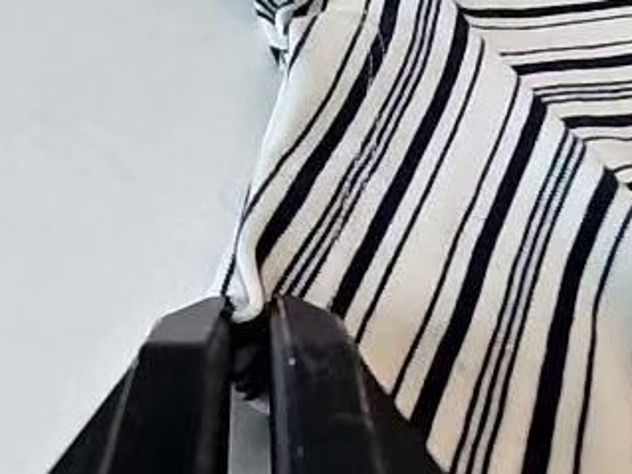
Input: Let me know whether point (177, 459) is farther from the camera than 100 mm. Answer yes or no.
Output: no
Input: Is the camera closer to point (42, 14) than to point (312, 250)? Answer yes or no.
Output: no
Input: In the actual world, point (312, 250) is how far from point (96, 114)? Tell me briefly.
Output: The real-world distance between point (312, 250) and point (96, 114) is approximately 59 mm.
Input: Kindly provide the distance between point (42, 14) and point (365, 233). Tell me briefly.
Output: The direct distance between point (42, 14) and point (365, 233) works out to 92 mm.
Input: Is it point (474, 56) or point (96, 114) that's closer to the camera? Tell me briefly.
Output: Of point (474, 56) and point (96, 114), the lower depth value goes to point (96, 114).
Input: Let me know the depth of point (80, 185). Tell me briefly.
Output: In camera coordinates, point (80, 185) has a depth of 120 mm.
